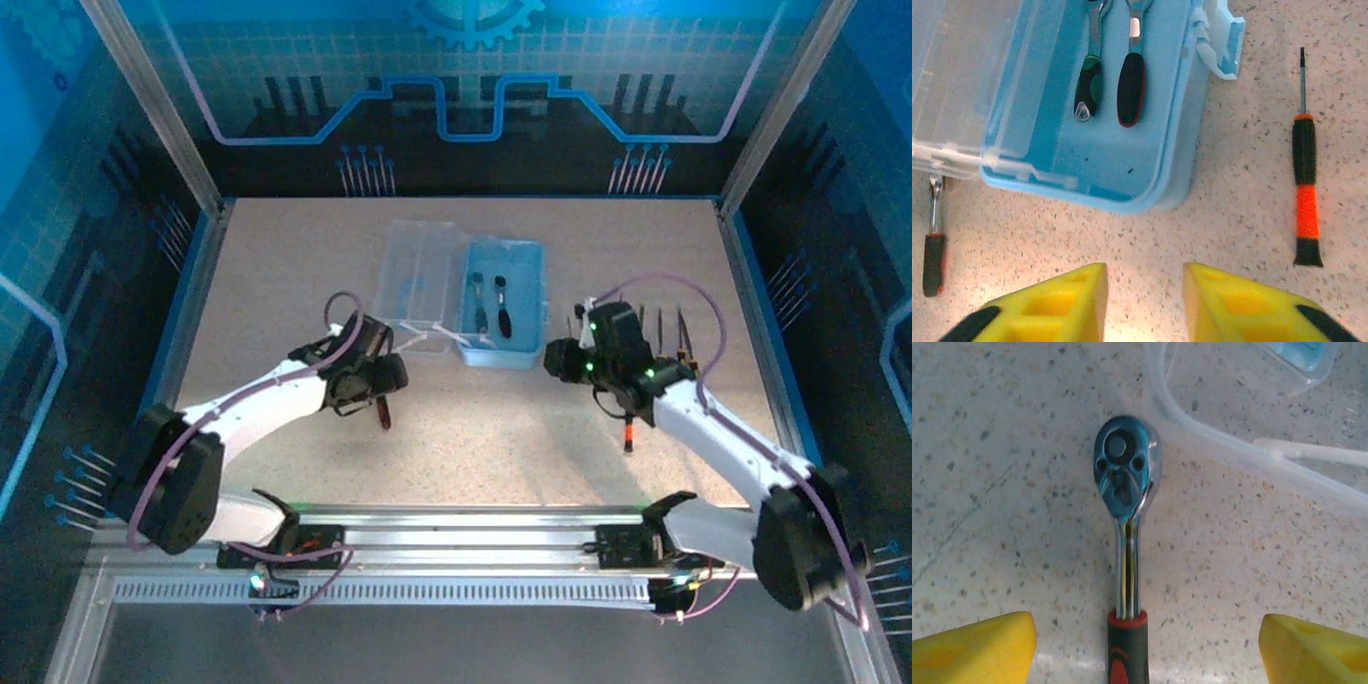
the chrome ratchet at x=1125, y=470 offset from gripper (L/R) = Left: 9 mm
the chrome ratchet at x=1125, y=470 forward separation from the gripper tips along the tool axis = 45 mm
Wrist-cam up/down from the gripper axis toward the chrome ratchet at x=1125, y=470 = Up
